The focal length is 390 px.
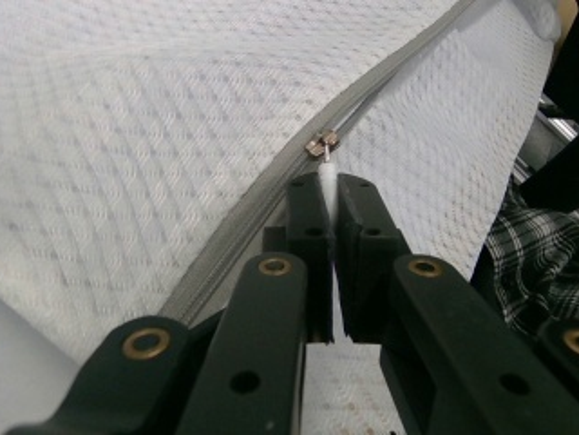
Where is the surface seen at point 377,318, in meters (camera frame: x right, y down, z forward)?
(0.019, 0.022, 0.084)

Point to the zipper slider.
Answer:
(322, 142)

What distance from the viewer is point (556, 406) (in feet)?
0.15

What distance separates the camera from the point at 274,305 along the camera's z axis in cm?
6.5

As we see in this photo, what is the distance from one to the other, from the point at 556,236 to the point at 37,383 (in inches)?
14.47

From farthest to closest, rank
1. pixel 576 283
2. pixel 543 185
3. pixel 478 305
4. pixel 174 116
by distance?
pixel 543 185, pixel 576 283, pixel 174 116, pixel 478 305

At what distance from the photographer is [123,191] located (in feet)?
0.43

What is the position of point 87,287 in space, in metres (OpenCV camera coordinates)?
(-0.061, 0.021, 0.120)

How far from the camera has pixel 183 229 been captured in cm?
11.7

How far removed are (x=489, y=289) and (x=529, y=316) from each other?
38mm

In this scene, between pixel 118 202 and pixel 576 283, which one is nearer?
pixel 118 202

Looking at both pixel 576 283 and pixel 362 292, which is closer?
pixel 362 292

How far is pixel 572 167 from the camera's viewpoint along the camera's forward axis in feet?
1.44

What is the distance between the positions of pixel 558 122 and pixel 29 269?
1822 millimetres

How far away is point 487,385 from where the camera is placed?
0.159ft

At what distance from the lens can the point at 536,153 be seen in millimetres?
1391

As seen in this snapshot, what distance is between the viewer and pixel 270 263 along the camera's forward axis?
78 millimetres

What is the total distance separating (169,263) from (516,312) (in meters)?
0.28
